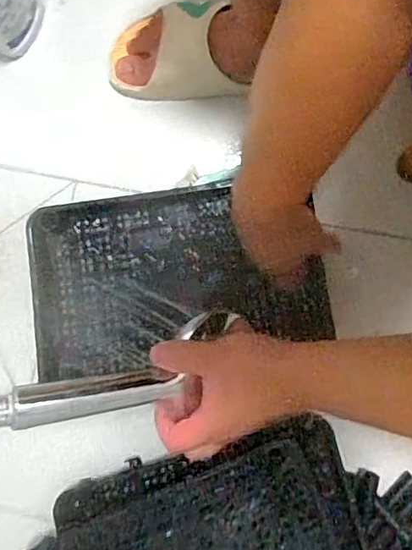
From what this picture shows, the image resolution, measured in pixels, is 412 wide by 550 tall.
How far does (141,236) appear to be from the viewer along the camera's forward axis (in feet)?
2.091

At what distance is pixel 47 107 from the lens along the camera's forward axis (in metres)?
0.705

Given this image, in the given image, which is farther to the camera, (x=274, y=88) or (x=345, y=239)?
(x=345, y=239)

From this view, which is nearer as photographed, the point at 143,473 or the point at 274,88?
the point at 274,88

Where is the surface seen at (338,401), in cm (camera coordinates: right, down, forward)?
(10.1, 8.8, 41.8)

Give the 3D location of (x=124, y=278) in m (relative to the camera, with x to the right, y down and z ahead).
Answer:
(-0.095, -0.004, 0.641)

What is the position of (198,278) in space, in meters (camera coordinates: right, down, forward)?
(-0.008, -0.003, 0.641)

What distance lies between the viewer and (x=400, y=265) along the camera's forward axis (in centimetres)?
68.9

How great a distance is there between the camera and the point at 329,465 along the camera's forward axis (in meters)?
0.662

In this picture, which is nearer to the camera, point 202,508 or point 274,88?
point 274,88

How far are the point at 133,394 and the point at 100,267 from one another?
0.221m

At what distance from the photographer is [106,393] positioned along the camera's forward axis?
445 mm

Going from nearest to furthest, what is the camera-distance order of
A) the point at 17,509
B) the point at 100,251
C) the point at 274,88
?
1. the point at 274,88
2. the point at 100,251
3. the point at 17,509

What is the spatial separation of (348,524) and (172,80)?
557mm

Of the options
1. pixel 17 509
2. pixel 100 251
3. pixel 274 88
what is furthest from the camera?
pixel 17 509

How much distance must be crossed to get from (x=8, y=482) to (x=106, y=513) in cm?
13.7

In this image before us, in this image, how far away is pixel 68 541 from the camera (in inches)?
25.19

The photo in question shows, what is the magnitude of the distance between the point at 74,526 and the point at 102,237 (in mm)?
309

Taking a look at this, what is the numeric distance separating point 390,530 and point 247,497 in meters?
0.170

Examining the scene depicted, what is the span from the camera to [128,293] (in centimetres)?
64.1

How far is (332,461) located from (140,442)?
0.236m

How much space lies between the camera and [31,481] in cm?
69.9

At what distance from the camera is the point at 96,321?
2.087 feet
